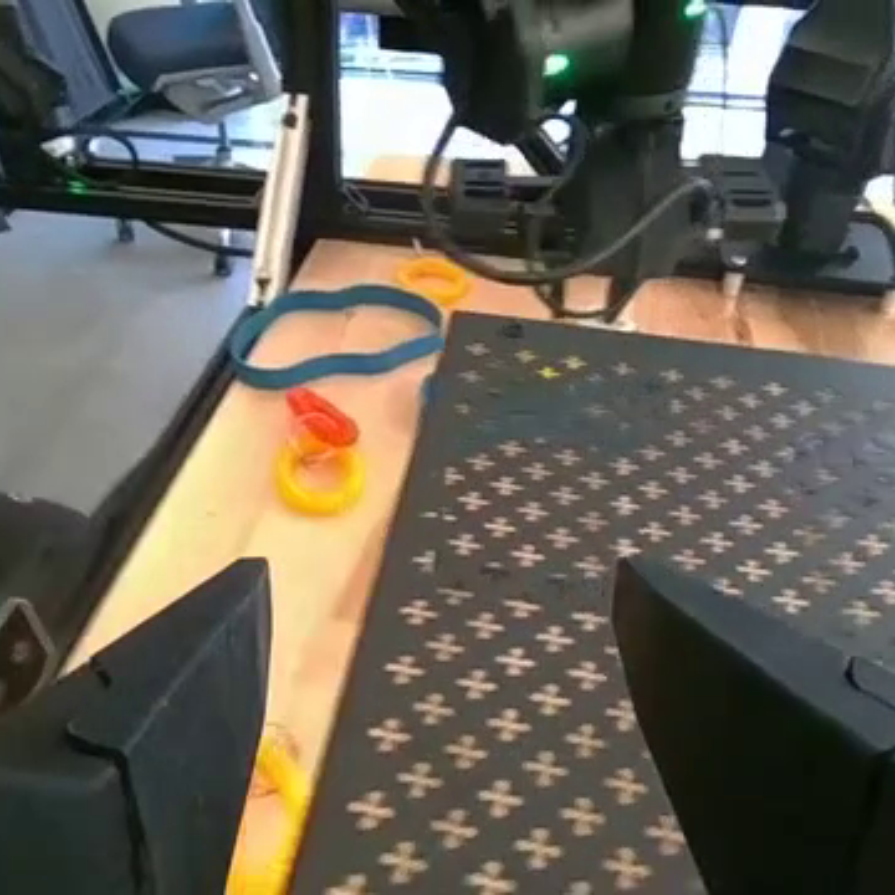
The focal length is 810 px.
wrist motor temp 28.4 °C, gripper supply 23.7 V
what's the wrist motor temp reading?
28.4 °C

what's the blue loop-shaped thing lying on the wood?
A blue flexible band

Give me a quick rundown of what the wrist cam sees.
Two dark gripper fingers frame a wooden table with a black mat full of cross-shaped cutouts or marks. Along the left strip of wood there are yellow rings, a small red item and a blue band. Black robot hardware with green lights stands at the back, with an office chair beyond the table on the left.

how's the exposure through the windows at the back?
Very bright, mostly blown out

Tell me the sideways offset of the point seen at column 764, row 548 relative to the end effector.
Right by 9 cm

